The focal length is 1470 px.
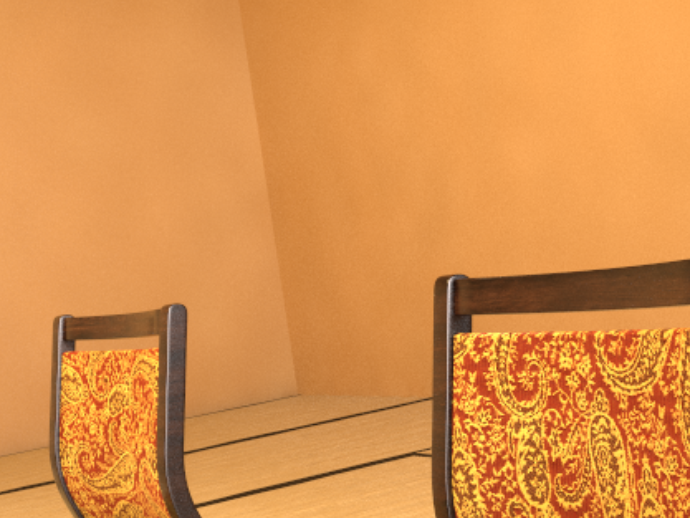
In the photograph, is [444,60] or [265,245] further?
[265,245]

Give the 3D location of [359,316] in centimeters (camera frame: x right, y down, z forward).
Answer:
(5, 22, 567)

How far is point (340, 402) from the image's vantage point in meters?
5.60

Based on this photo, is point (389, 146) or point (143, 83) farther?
point (143, 83)

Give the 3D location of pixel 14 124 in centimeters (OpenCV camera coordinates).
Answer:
(-127, -51, 554)

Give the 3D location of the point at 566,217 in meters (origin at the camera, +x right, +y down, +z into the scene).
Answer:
(0.69, -0.13, 4.62)

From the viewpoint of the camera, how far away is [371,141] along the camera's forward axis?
17.9 feet

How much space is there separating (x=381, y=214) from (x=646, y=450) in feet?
13.5

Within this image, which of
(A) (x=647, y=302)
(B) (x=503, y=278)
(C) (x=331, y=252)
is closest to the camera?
(A) (x=647, y=302)

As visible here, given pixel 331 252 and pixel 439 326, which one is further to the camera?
pixel 331 252

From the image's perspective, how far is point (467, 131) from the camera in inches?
196

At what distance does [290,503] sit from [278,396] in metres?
2.57

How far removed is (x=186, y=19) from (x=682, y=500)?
194 inches

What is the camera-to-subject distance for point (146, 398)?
2.29m

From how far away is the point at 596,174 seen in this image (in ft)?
14.7

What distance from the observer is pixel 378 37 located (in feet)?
17.5

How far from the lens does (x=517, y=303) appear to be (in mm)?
1560

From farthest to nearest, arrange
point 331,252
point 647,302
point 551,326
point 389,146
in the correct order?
point 331,252 > point 389,146 > point 551,326 > point 647,302

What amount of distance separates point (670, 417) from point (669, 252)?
9.93 feet

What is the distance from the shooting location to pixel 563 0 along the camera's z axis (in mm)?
4497

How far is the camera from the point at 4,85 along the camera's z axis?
5.53 m

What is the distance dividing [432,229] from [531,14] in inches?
36.3

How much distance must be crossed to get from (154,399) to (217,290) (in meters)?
3.74
